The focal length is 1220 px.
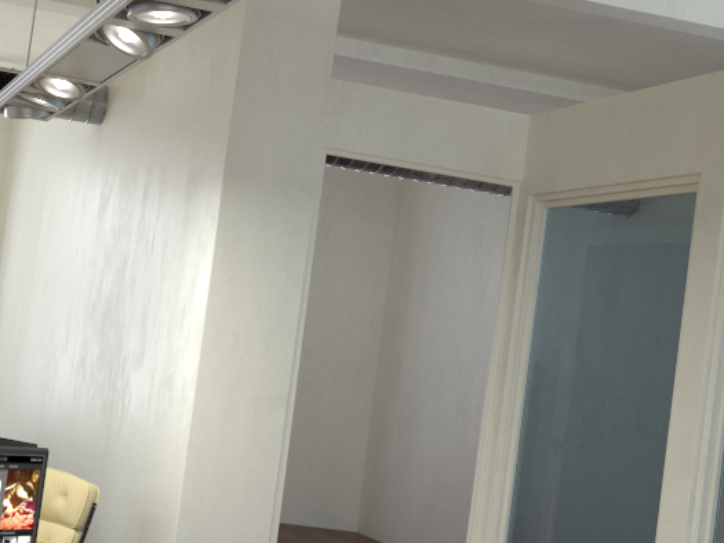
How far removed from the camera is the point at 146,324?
7.63 meters

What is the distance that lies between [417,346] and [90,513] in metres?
7.97

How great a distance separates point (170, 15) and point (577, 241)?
12.1ft

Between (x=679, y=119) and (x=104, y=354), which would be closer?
(x=679, y=119)

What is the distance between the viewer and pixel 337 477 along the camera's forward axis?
48.3 feet

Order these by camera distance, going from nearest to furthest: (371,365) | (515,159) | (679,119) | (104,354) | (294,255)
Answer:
(679,119), (294,255), (515,159), (104,354), (371,365)

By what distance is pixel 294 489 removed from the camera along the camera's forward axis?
47.5 feet

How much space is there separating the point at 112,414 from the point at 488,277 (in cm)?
601

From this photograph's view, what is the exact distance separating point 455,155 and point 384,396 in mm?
7609

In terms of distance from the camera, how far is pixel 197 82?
7.44 metres

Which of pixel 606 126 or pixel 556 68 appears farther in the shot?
pixel 556 68

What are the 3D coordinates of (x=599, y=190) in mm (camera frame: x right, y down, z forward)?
(1171, -420, 7036)

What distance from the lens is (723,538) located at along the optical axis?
19.7 feet

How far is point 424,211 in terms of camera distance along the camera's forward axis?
1460cm

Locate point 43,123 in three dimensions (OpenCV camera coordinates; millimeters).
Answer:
(-2968, -1438, 11506)

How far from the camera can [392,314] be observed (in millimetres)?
14871

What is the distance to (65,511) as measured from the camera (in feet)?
21.5

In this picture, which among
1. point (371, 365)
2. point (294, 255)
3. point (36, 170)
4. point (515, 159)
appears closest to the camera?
point (294, 255)

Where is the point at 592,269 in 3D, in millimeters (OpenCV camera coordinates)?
(1145, -11, 7076)

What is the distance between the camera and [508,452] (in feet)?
24.3

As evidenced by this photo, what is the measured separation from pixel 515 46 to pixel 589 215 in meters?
3.22

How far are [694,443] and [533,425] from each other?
50.4 inches

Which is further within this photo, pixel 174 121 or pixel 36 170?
pixel 36 170
